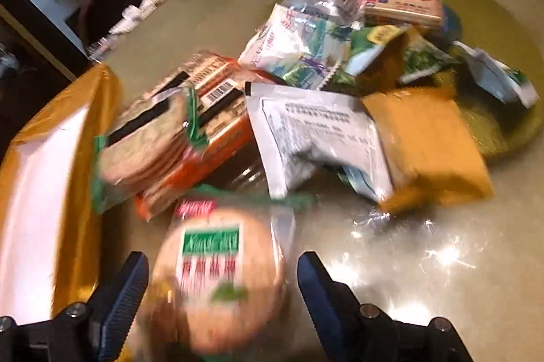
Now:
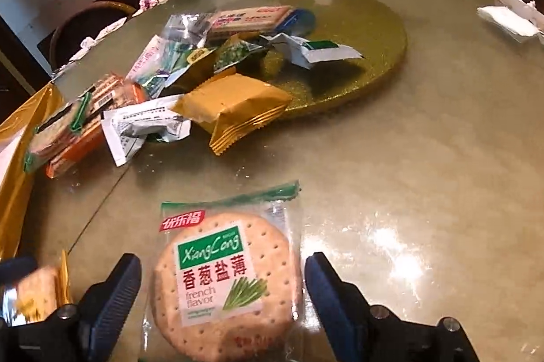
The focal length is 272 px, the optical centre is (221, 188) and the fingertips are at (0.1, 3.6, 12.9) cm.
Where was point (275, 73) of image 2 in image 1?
[454, 90]
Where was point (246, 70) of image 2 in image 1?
[437, 88]
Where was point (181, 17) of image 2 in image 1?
out of view
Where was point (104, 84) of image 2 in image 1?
[205, 68]
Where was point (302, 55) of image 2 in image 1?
[505, 85]
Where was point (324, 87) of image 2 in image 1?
[511, 124]
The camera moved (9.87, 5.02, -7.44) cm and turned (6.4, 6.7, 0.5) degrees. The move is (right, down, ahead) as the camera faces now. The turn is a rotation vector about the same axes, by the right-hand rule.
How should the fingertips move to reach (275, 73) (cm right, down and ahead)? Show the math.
In image 1: (454, 90)
Lens distortion: too large to triangulate
Depth: about 23.1 cm
Right of the camera: about 5.0 cm
Down from the camera: about -10.6 cm
From the fingertips = (right, down, depth) - fingertips = (5.0, -10.6, 23.1) - (0.1, 3.6, 12.9) = (4.9, -14.2, 10.2) cm
Would closing now pinch that exact spot? no
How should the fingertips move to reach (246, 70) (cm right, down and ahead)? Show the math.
In image 1: (437, 88)
Lens distortion: too large to triangulate
Depth: about 23.3 cm
Right of the camera: about 2.3 cm
Down from the camera: about -10.9 cm
From the fingertips = (right, down, depth) - fingertips = (2.3, -10.9, 23.3) - (0.1, 3.6, 12.9) = (2.2, -14.5, 10.4) cm
Would closing now pinch that exact spot? no
